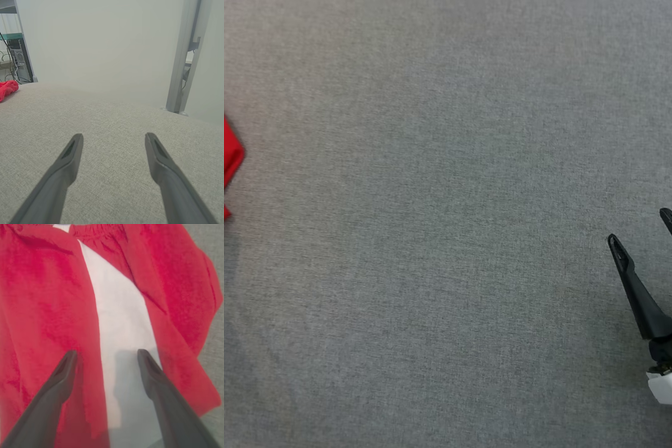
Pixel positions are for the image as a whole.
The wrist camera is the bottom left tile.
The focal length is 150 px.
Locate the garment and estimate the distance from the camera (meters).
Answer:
(42, 301), 0.153 meters

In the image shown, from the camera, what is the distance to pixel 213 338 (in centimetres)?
12.0

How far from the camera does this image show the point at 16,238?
167 millimetres

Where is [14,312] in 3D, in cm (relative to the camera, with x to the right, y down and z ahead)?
(-9.7, -2.4, 15.1)

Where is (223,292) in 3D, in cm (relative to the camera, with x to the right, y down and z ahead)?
(9.4, -3.7, 12.8)

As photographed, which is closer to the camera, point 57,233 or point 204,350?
point 204,350

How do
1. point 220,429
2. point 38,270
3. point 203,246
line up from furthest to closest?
point 38,270
point 203,246
point 220,429

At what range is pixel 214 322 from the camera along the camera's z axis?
0.402ft

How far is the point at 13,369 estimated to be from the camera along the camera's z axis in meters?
0.143

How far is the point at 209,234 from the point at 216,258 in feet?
0.089

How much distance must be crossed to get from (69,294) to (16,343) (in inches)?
2.65

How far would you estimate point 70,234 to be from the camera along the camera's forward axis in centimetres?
16.5

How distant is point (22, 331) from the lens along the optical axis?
14.6 centimetres

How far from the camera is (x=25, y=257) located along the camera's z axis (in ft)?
0.540

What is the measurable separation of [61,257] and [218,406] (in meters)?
0.196

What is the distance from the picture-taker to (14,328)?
146 mm

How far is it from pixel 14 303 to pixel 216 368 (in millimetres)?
192

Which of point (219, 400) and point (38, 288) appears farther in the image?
point (38, 288)
